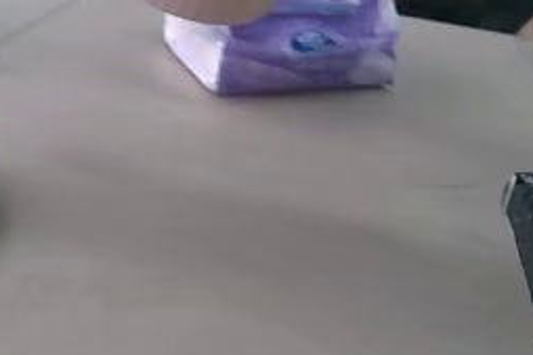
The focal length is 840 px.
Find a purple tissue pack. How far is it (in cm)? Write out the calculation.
Position in the image: (328, 36)
Opposite edges: (167, 42), (399, 29)
Apparent span = sqrt((399 - 167)^2 + (42 - 29)^2) = 232 px
Real span ≈ 14.3 cm
Distance = focal length * real span / apparent span = 840 * 14.3 / 232 = 51.8 cm
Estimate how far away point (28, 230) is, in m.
0.341
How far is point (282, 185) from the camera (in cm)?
38.9
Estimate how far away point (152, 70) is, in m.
0.519
